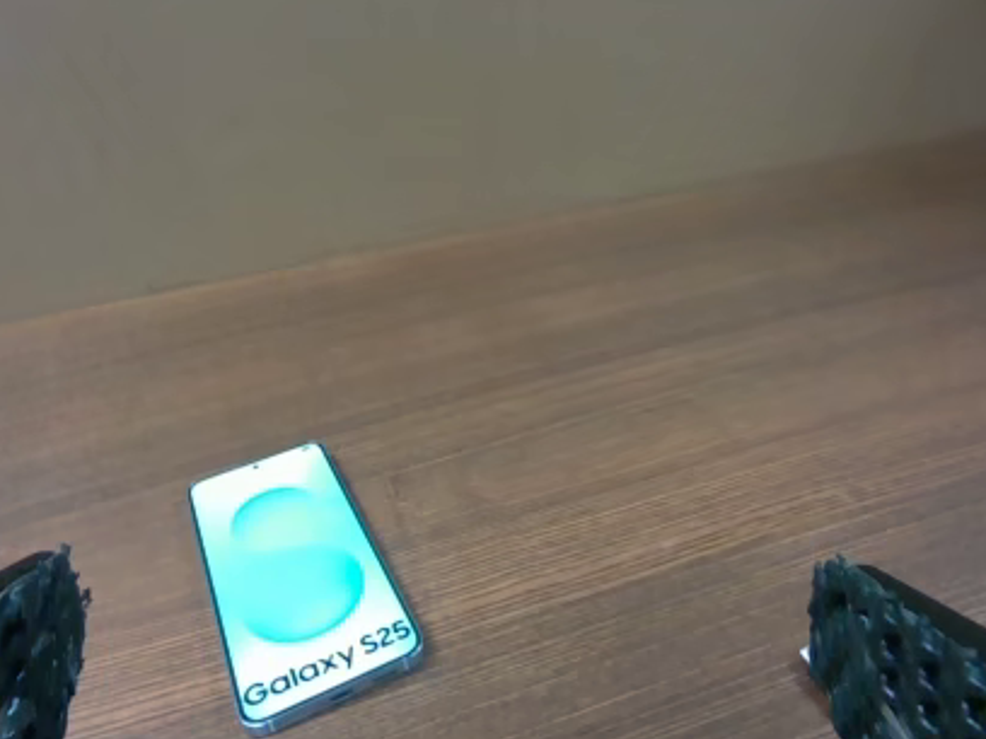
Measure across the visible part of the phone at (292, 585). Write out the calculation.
Real span ≈ 6.8 cm
Opposite edges: (216, 614), (377, 554)
Span in pixels = sqrt((377 - 216)^2 + (614 - 554)^2) = 172 px
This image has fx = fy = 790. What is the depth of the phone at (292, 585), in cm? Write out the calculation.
Distance from the camera = focal length * real span / span in pixels = 790 * 6.8 / 172 = 31.2 cm
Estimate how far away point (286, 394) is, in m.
0.466
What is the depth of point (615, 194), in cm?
69.0
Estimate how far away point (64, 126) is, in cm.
53.7
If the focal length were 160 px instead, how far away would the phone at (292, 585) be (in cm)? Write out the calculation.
Distance from the camera = focal length * real span / span in pixels = 160 * 6.8 / 172 = 6.3 cm
